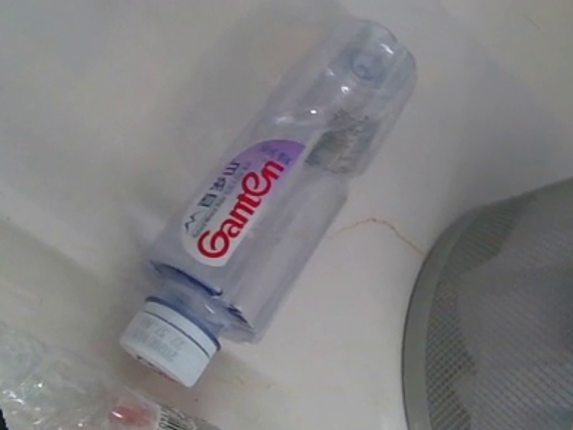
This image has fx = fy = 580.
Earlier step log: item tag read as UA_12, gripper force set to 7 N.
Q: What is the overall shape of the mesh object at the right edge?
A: Rounded, with a curved rim
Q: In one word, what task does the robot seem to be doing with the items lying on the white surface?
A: Cleanup
Q: Looking at this photo, is point (5, 146) or point (267, 50) farther from where the picture was taken?
A: The farther one is point (267, 50).
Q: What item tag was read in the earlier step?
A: The item tag was UA_12.
Q: Can you tell me which is farther away, point (75, 309) or point (360, 80)?
A: Looks like point (360, 80).
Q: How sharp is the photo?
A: Slightly soft and grainy
